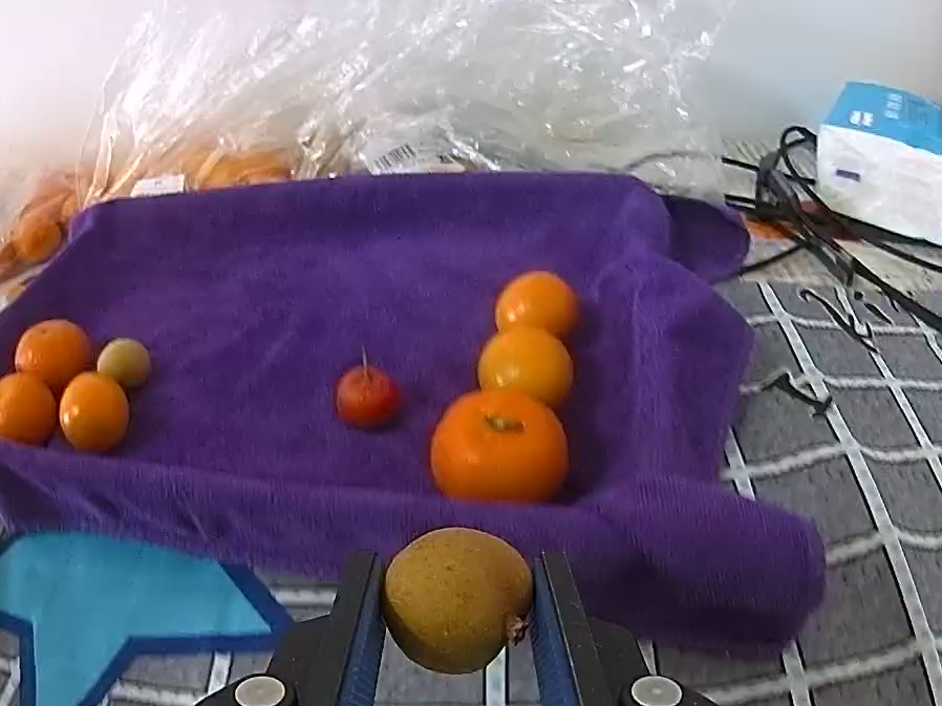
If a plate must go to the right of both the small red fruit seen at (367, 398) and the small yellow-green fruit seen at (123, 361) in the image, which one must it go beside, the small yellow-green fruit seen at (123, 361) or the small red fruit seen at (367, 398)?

the small red fruit

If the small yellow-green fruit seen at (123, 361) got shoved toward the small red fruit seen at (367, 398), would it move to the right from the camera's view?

yes

